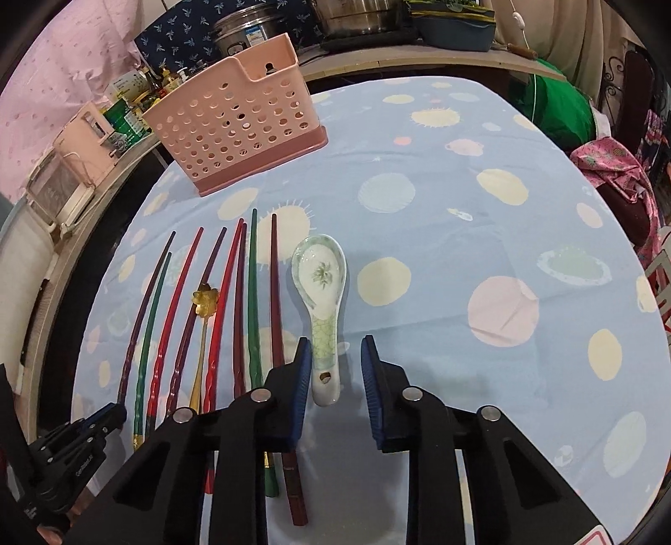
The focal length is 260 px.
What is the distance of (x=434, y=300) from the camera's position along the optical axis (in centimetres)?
14.8

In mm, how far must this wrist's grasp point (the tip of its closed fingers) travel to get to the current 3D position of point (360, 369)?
22

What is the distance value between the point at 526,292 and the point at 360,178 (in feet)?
0.548

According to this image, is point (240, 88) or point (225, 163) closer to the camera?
point (240, 88)

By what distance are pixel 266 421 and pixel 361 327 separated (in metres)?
0.094

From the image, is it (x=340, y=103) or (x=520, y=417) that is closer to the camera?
(x=520, y=417)

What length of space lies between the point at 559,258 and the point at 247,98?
1.027 feet

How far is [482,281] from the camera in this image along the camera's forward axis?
14.4 cm

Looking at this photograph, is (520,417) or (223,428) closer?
(223,428)

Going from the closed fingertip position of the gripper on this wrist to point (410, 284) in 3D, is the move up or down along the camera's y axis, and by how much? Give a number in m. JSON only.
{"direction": "up", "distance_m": 0.035}

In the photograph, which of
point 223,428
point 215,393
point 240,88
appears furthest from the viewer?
point 240,88

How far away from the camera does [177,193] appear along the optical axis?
34.4 centimetres

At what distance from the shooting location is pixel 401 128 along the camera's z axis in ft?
0.842

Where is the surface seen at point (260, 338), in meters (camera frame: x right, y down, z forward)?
(-0.052, 0.039, 0.169)

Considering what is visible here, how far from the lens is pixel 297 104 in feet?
0.756

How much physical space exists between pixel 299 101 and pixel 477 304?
0.839 feet

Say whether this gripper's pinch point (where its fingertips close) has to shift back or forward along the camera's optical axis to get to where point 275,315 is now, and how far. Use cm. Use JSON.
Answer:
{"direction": "forward", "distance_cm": 4.5}

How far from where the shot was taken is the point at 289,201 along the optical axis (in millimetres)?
232

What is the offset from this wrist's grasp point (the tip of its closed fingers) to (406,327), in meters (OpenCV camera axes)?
(0.039, -0.010, 0.017)

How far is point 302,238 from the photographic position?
0.204 meters

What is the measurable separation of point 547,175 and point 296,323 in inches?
10.34

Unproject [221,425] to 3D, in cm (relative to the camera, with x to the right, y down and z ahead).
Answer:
(-3.3, 4.1, 6.0)

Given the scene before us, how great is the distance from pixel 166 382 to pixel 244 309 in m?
0.098

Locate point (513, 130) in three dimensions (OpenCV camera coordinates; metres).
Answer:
(0.211, -0.181, 0.217)

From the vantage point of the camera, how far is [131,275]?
269 mm

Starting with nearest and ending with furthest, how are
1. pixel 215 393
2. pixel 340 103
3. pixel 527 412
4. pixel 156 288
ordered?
1. pixel 527 412
2. pixel 215 393
3. pixel 156 288
4. pixel 340 103

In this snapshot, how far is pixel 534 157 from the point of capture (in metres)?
0.188
